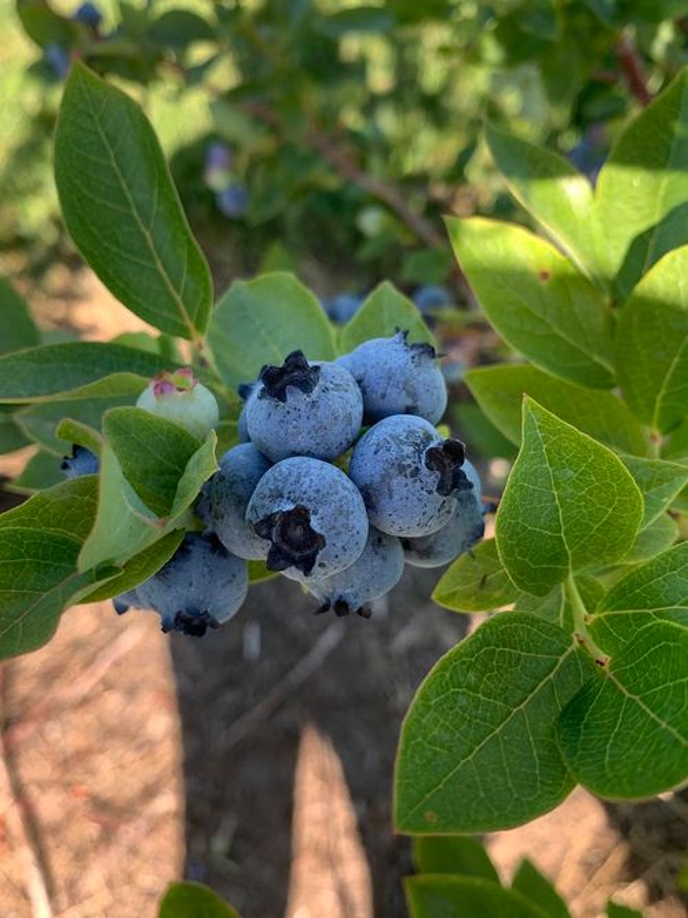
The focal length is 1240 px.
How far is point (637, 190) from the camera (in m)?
0.211
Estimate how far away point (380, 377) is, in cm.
17.4
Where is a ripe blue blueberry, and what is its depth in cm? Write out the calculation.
Position in the image: (308, 518)
Edges: (274, 465), (340, 570)
Size in the image = sqrt((340 - 274)**2 + (570 - 465)**2) = 124 px
Actual size ~ 1.5 cm
Depth = focal length * actual size / size in the image = 1240 * 1.5 / 124 = 15.0 cm
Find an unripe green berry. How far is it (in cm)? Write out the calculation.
Position in the image: (182, 402)
Edges: (149, 384), (218, 421)
Size in the image = sqrt((218 - 149)**2 + (421 - 384)**2) = 78 px
Actual size ~ 1.1 cm
Depth = focal length * actual size / size in the image = 1240 * 1.1 / 78 = 17.5 cm
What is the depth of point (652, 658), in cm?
15.6
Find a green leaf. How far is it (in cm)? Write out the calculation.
Position in the image: (127, 207)
Edges: (72, 69), (185, 336)
Size in the image = sqrt((185 - 72)**2 + (336 - 69)**2) = 290 px
Actual size ~ 4.6 cm
Depth = focal length * actual size / size in the image = 1240 * 4.6 / 290 = 19.7 cm
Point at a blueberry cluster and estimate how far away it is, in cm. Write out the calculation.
Position in the image: (322, 486)
Edges: (119, 610), (446, 401)
Size in the image = sqrt((446 - 119)**2 + (610 - 401)**2) = 388 px
Actual size ~ 5.1 cm
Depth = focal length * actual size / size in the image = 1240 * 5.1 / 388 = 16.3 cm
